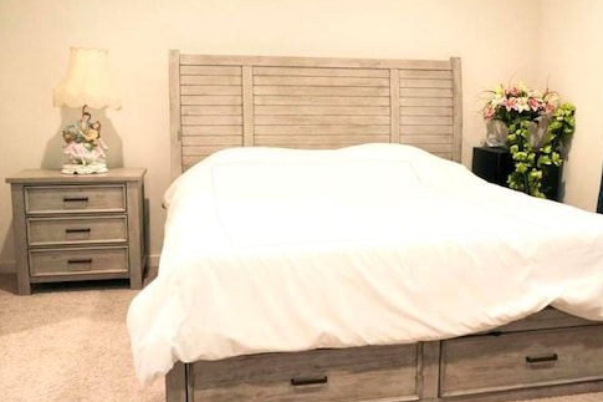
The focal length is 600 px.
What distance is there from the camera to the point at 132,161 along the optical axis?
12.8ft

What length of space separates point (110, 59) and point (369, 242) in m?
2.47

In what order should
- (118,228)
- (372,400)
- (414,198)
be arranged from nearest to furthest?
(372,400) < (414,198) < (118,228)

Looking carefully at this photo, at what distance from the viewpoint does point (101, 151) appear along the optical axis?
364 centimetres

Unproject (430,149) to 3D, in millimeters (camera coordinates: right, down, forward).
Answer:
(855, -337, 3892)

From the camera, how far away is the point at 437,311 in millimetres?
1998

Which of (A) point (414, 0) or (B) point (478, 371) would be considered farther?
(A) point (414, 0)

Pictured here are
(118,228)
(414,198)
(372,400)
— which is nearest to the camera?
(372,400)

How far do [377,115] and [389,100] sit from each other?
13 cm

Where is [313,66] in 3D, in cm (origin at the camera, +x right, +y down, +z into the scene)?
(8, -85, 375)

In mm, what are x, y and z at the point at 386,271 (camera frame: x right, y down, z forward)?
(281, 235, 1967)

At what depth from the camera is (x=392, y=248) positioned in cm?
199

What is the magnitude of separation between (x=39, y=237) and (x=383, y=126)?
2.15 metres

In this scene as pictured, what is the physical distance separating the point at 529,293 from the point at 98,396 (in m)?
1.62

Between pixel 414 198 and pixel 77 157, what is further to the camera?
pixel 77 157

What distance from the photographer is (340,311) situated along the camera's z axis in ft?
6.35

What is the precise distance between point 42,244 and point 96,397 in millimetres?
1450

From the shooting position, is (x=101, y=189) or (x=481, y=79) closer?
(x=101, y=189)

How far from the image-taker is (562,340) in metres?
2.18

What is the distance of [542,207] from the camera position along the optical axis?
8.46 ft

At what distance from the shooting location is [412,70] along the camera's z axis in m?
3.83

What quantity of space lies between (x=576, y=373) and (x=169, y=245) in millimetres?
1587

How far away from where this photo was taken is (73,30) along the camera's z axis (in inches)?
147
